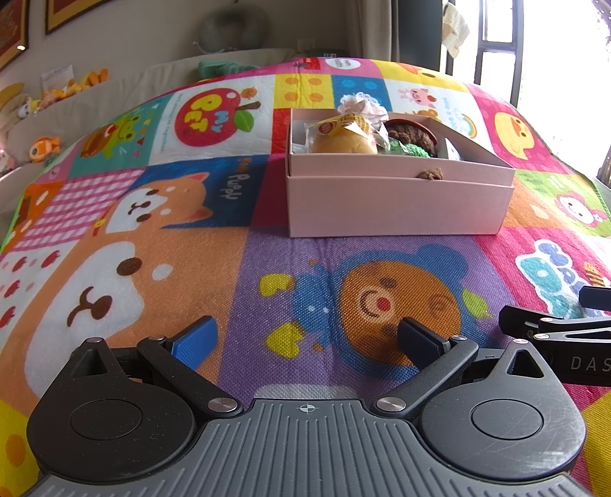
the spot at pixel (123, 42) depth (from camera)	35.9 inches
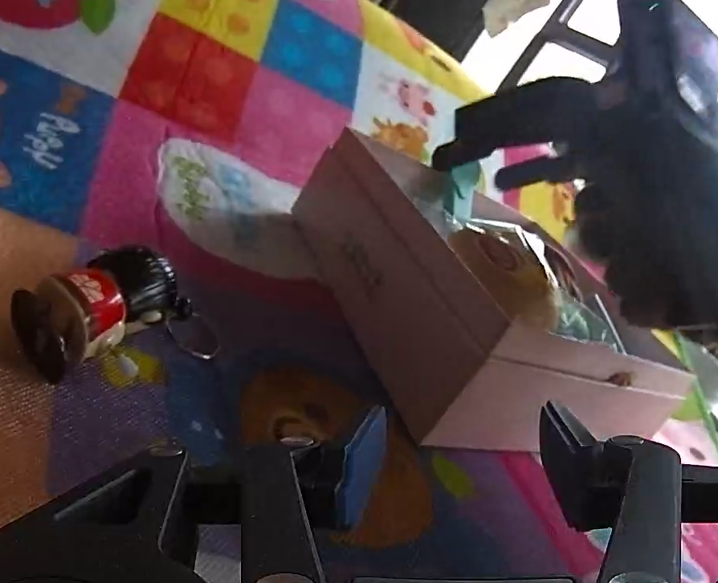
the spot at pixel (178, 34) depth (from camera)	16.8 inches
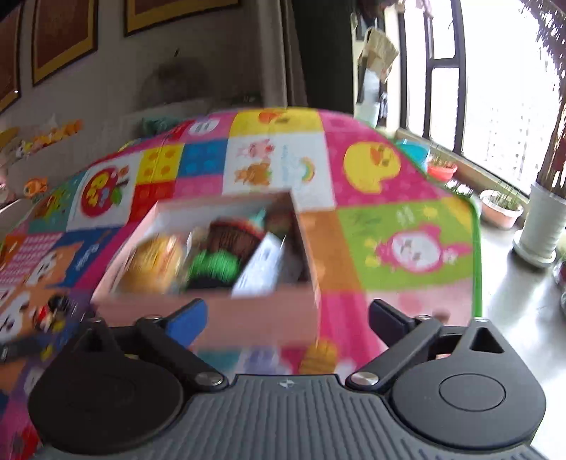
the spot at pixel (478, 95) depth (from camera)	65.1 inches
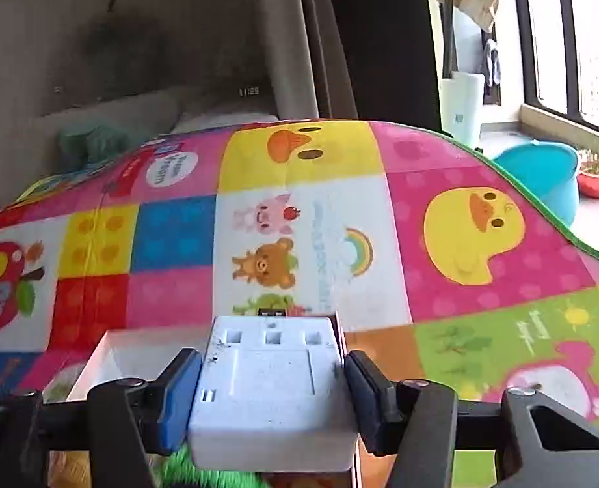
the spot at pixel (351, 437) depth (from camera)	4.2 inches
